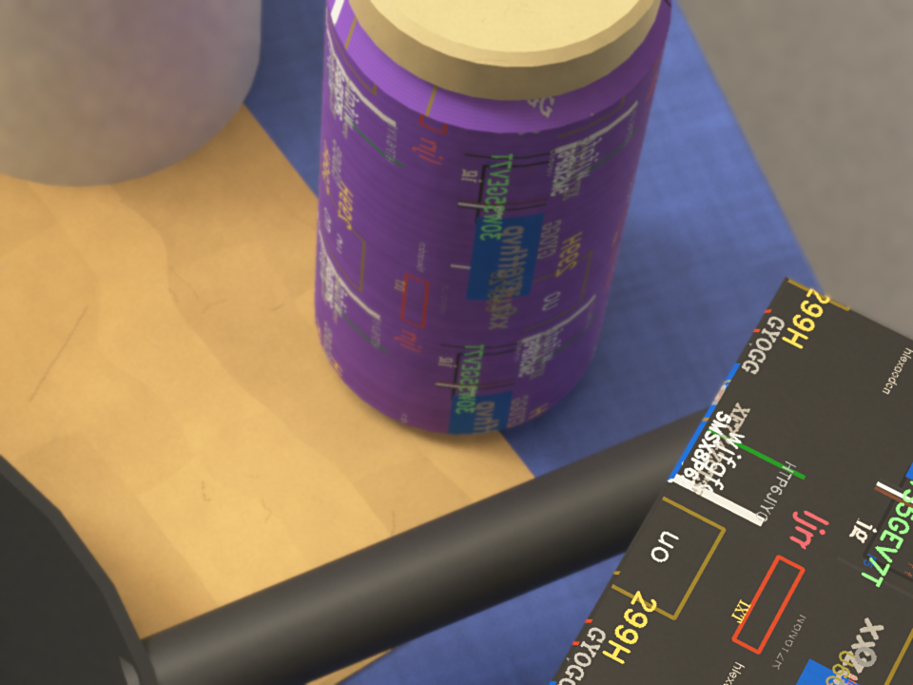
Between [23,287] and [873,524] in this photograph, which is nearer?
[873,524]

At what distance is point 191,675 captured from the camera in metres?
0.547

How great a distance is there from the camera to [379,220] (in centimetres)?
55.8

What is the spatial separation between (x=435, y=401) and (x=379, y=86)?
0.367 ft

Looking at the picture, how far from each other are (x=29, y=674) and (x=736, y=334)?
19.3 centimetres

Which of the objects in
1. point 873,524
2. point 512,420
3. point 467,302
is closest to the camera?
point 873,524

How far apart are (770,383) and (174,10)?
25.7 cm

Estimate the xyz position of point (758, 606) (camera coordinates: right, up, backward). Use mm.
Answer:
(43, -37, -376)

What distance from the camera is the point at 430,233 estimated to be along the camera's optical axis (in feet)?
1.809

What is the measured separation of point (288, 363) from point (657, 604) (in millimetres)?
273

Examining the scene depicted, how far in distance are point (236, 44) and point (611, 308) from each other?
0.369ft

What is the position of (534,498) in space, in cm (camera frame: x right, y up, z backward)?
(1.6, -3.3, -55.6)

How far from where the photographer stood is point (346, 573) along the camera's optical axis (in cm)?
55.3

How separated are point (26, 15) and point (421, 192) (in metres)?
0.116

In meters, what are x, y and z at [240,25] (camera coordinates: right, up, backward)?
(-0.053, 0.077, -0.644)

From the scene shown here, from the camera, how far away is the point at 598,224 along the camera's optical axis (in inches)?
22.19

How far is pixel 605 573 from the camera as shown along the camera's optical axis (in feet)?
2.022

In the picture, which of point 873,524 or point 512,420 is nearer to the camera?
point 873,524

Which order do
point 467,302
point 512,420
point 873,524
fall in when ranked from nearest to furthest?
1. point 873,524
2. point 467,302
3. point 512,420

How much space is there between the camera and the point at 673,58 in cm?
69.2

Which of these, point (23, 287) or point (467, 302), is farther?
point (23, 287)

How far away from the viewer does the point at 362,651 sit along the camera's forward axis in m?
0.554

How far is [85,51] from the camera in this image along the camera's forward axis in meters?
0.611
